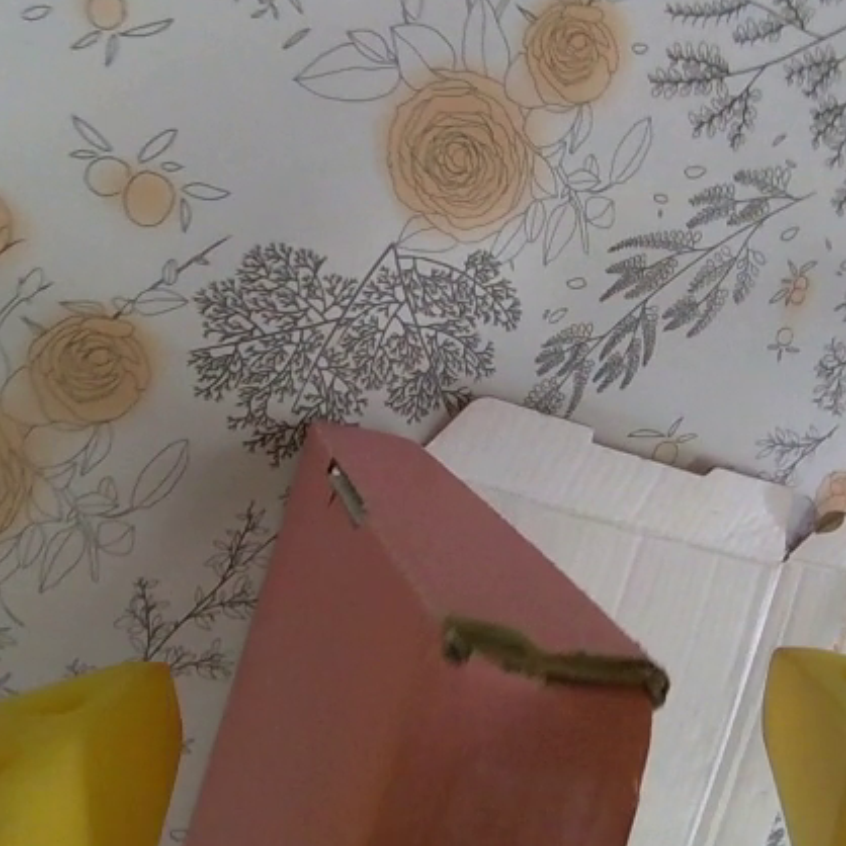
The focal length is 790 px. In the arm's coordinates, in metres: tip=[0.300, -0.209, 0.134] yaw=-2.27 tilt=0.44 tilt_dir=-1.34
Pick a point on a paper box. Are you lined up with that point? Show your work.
Paper box: at (379, 762)
Where the gripper would land: (467, 692)
Error right in the image ≈ -0.012 m
Error up in the image ≈ -0.002 m
Image right, in the arm's axes = (cos(yaw), sin(yaw)) = (cos(-2.27), sin(-2.27)) = (-0.644, -0.765)
Image up, in the arm's axes = (-sin(yaw), cos(yaw)) = (0.765, -0.644)
Move = error right · image right + error up · image up = -0.012 · (-0.644, -0.765) + (-0.002) · (0.765, -0.644) = (0.006, 0.010) m
Goal = tip + move = (0.300, -0.209) + (0.006, 0.010) = (0.306, -0.199) m
Distance to move = √(0.006² + 0.010²) = 0.012 m
Lined up (within 0.02 m)? 0.012 < 0.02, so yes
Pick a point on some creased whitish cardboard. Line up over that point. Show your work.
Creased whitish cardboard: at (677, 549)
Where the gripper would land: (467, 692)
Error right in the image ≈ 0.101 m
Error up in the image ≈ -0.026 m (measured in the arm's xy plane; from this camera angle, the point appears above the landing spot)
Image right, in the arm's axes = (cos(yaw), sin(yaw)) = (cos(-2.27), sin(-2.27)) = (-0.644, -0.765)
Image up, in the arm's axes = (-sin(yaw), cos(yaw)) = (0.765, -0.644)
Move = error right · image right + error up · image up = 0.101 · (-0.644, -0.765) + (-0.026) · (0.765, -0.644) = (-0.085, -0.061) m
Goal = tip + move = (0.300, -0.209) + (-0.085, -0.061) = (0.215, -0.270) m
Distance to move = √((-0.085)² + (-0.061)²) = 0.105 m
Lined up to begin with (within 0.02 m)? 0.105 ≥ 0.02, so no
